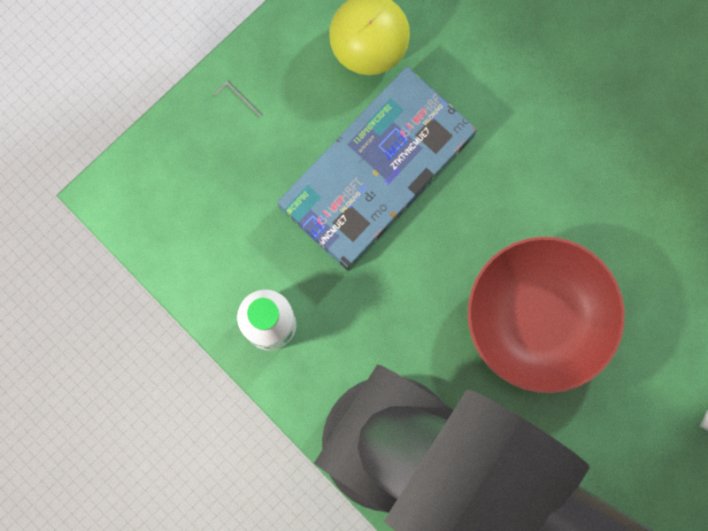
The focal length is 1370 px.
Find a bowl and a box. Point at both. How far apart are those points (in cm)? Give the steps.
Bowl: pixel (546, 314), depth ≈ 138.8 cm
Box: pixel (377, 168), depth ≈ 137.6 cm
Gap in the image plane ≈ 22.6 cm
Depth gap = 138.8 − 137.6 = 1.2 cm
Straight-line distance = √(gap in the image plane² + depth gap²) = √(22.6² + 1.2²) = 22.6 cm
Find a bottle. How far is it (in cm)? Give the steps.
Pixel: (266, 319)
Edge pixels: (248, 339), (286, 301)
Size in pixels = √((286 − 248)² + (339 − 301)²) = 54 px
Physical size ≈ 5.1 cm
Depth = focal length × physical size / size in pixels = 1370 × 5.1 / 54 = 129.4 cm
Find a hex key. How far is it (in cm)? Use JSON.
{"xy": [238, 94], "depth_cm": 142.0}
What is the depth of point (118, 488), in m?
2.13
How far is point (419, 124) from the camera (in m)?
1.38
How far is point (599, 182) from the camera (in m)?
1.41
